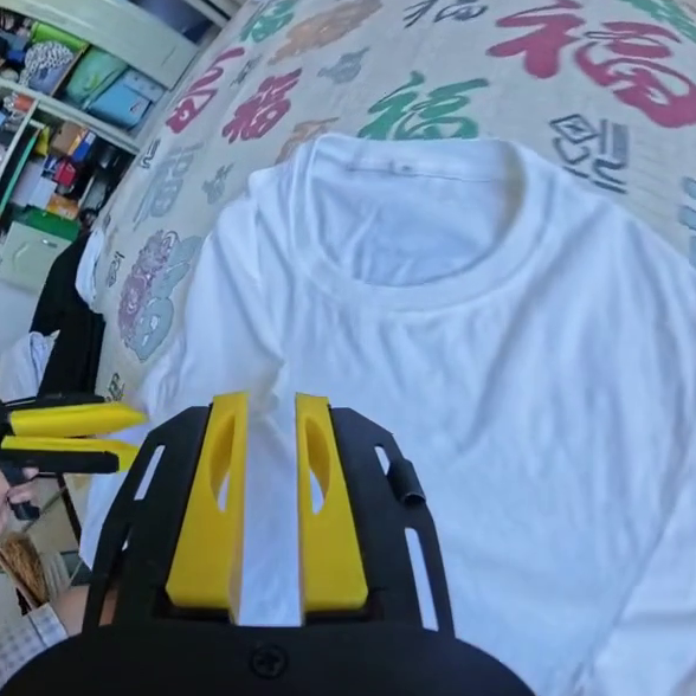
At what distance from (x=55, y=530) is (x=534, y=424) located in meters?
2.12

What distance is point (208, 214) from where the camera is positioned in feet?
1.18

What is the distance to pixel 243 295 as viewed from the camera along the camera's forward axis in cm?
26.7

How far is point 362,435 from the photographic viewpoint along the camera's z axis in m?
0.10

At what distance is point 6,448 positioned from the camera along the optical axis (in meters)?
0.14

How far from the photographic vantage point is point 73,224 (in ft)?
6.22

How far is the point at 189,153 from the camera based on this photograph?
453mm

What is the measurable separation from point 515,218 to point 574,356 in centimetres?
8.6

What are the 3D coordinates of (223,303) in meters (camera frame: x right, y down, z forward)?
(-0.107, -0.041, 0.276)

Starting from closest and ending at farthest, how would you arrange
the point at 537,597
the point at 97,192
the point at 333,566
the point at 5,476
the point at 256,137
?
the point at 333,566
the point at 537,597
the point at 5,476
the point at 256,137
the point at 97,192

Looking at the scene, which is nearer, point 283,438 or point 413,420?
point 413,420

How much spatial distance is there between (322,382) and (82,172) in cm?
278.4

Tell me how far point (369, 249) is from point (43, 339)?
64.6 cm

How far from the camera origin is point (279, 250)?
0.26m

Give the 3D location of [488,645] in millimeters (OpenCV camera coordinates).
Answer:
(85, 148, 123)

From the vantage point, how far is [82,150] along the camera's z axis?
4.946ft

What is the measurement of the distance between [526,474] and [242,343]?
214 mm

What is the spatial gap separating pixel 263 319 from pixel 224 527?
20.2 centimetres

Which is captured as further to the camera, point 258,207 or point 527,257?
point 258,207

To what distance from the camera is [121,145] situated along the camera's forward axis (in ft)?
5.28

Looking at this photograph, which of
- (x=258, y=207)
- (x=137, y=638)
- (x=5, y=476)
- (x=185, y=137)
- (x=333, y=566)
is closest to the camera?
(x=137, y=638)

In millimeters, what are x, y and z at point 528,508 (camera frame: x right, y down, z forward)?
(93, 73, 142)

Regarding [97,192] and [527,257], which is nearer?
[527,257]
